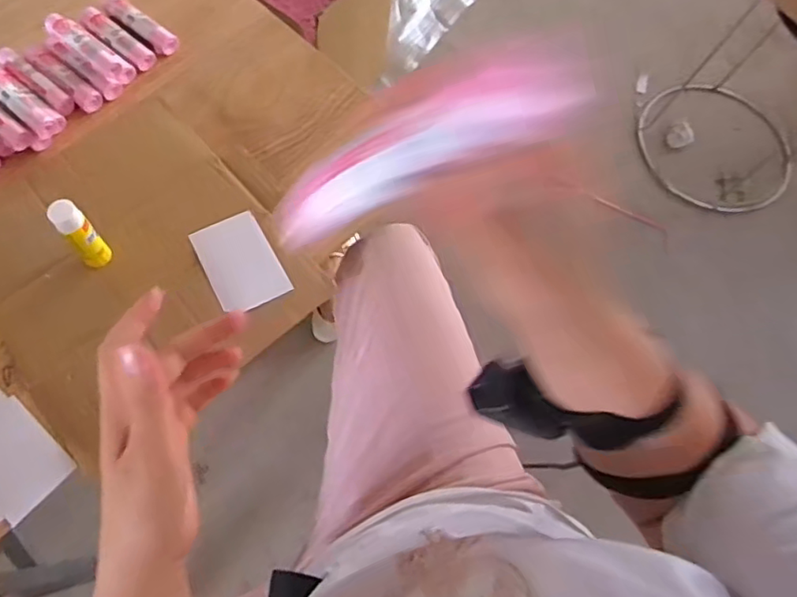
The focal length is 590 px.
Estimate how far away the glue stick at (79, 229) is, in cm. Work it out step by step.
Edge pixels: (52, 201), (107, 265)
True size: about 9.1 cm
Apparent size = sqrt((107 - 52)^2 + (265 - 201)^2) = 84 px
Distance = focal length * true size / apparent size = 590 * 9.1 / 84 = 63.9 cm
